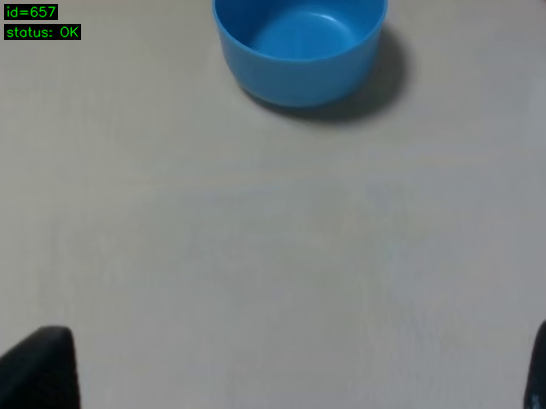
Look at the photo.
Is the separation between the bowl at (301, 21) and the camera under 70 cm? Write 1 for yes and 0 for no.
1

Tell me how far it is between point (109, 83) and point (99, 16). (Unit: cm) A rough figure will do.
8

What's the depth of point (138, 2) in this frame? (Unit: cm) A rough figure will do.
55

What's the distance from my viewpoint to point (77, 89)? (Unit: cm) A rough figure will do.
49

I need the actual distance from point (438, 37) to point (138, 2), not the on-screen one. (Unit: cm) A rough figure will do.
24

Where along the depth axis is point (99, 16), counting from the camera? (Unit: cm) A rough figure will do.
54

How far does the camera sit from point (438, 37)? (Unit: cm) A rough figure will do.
50

